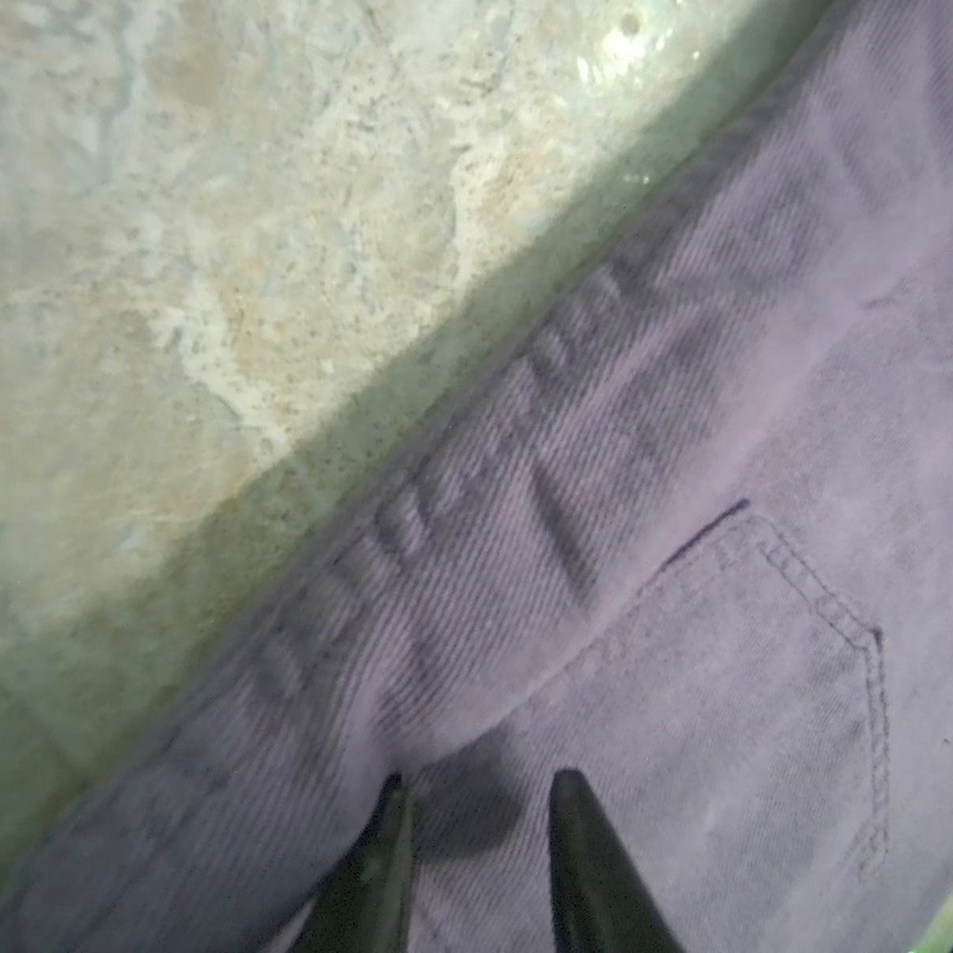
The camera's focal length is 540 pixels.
Q: Along the line the hand is pointing, how far ahead of the fingertips does the fabric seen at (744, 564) lie? Measure in cm.
A: 3.1 centimetres.
Q: Could you tell me how far to the left or right the fabric is from the fingers? Measure in cm.
A: Right 5.5 centimetres.
Q: Give the up/down error between the gripper's forward axis and the fabric, measured in the wrist camera view. Measure in cm.
A: Up 2.3 centimetres.
